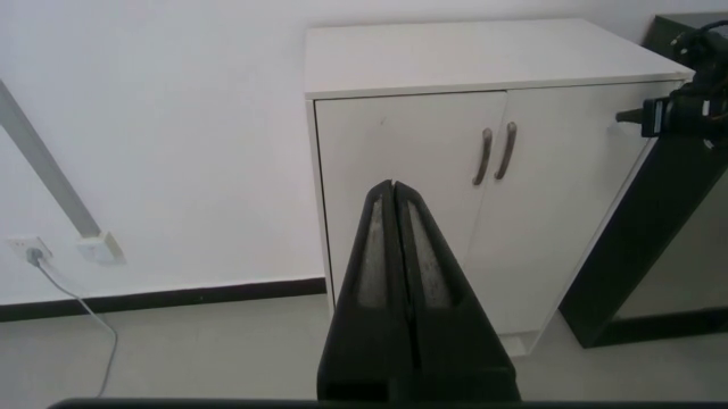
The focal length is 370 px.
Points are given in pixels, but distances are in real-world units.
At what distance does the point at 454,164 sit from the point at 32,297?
138.1 cm

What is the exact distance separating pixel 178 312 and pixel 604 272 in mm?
1322

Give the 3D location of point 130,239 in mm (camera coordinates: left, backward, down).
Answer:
(661, -1057, 81)

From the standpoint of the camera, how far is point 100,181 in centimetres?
92.3

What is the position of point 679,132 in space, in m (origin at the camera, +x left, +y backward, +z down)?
(-0.415, -0.479, -0.102)

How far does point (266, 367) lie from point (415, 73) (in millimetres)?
967

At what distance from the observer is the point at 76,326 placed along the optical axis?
1219 millimetres

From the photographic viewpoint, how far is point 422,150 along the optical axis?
1.895ft

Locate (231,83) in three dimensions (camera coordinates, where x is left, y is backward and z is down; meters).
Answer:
(0.281, -0.800, -0.275)

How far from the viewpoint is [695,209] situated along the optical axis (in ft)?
2.495

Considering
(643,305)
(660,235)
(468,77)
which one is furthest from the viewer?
(643,305)

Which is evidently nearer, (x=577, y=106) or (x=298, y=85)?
(x=577, y=106)

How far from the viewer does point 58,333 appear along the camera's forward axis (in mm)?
1200

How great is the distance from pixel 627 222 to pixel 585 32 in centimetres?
48.9

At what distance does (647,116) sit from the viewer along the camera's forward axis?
0.487 metres

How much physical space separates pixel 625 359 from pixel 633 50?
0.967 meters

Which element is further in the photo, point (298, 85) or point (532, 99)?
point (298, 85)

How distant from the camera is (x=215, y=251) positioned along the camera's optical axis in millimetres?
1128

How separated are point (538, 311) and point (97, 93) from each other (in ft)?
3.808

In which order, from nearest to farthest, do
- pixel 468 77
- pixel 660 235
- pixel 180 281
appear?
pixel 468 77
pixel 660 235
pixel 180 281

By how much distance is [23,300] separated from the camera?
46.72 inches

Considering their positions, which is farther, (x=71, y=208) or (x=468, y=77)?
(x=71, y=208)

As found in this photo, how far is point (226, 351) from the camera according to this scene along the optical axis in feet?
3.802
